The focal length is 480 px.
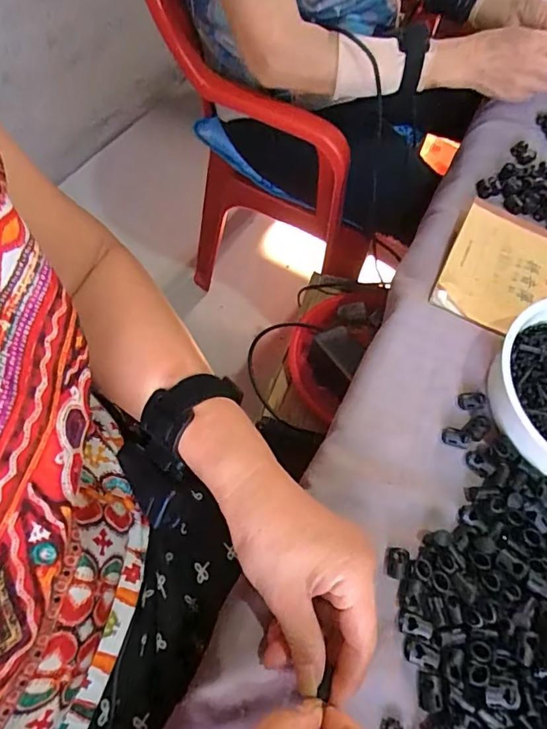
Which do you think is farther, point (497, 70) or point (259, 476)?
point (497, 70)

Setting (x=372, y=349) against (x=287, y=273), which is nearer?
(x=372, y=349)

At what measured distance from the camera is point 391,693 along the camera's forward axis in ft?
0.980

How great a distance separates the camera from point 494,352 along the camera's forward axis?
41.7 cm

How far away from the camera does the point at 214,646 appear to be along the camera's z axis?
30.6 cm

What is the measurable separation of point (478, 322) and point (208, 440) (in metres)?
0.277

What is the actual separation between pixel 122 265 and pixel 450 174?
0.414m

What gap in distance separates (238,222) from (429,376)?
32.31 inches

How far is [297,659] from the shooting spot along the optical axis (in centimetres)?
27.1

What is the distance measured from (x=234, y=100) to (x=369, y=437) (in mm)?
490

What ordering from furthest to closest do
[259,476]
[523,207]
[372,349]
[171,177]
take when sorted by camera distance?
1. [171,177]
2. [523,207]
3. [372,349]
4. [259,476]

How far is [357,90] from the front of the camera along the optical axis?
0.578m

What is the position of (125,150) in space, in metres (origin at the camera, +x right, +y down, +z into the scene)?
(-0.405, -0.584, 1.325)

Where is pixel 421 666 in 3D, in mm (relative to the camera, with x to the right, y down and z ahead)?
(92, 189, 303)

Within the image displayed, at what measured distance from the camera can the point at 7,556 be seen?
220mm

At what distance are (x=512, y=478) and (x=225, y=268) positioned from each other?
2.953 feet

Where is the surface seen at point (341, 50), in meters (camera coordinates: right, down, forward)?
(0.075, -0.349, 0.539)

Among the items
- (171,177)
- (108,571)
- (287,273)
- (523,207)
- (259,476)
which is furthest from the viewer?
(171,177)

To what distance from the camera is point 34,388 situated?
0.735 ft

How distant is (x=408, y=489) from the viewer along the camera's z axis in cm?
35.4

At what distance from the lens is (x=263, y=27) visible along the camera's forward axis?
1.714ft

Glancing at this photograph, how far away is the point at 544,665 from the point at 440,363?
218 millimetres

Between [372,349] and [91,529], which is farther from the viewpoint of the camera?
[372,349]
